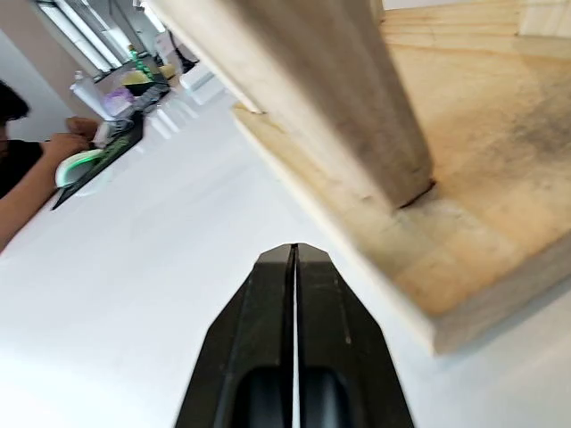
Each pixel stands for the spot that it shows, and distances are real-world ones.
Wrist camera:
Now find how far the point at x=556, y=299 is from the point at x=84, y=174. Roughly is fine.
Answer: 77 centimetres.
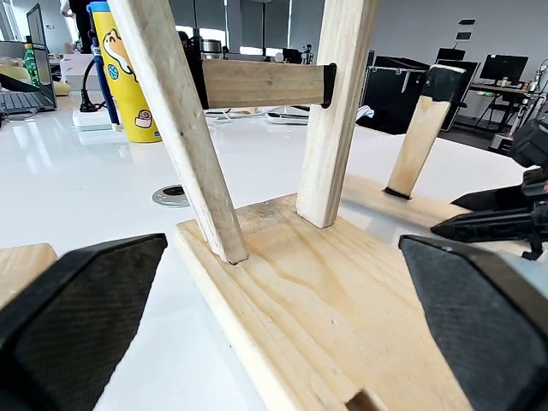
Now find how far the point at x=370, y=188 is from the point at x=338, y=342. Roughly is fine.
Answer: 23 centimetres.
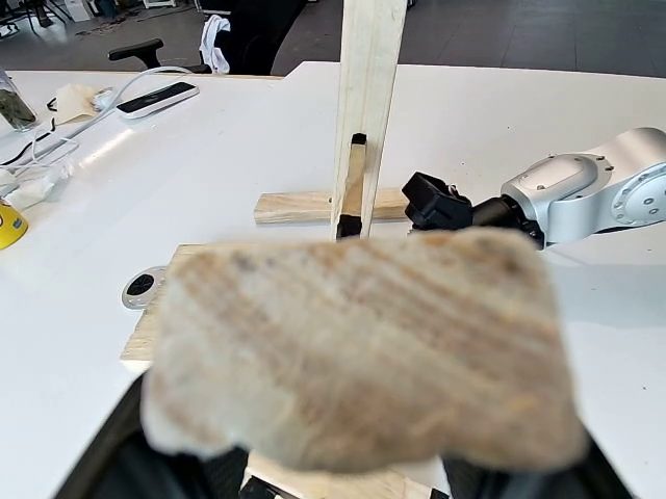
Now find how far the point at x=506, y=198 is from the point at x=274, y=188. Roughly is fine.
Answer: 29 centimetres.
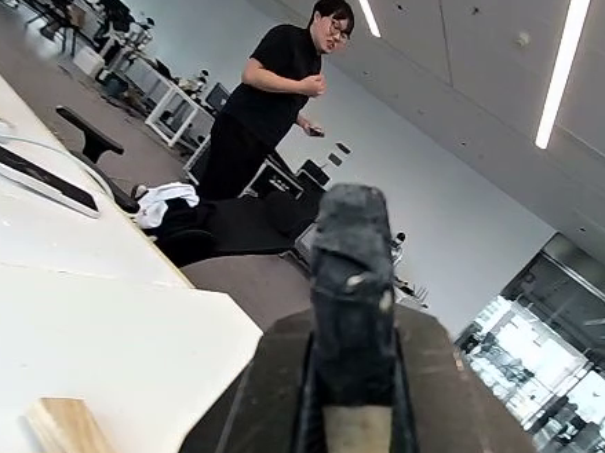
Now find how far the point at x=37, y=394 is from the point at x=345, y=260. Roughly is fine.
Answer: 38 centimetres.
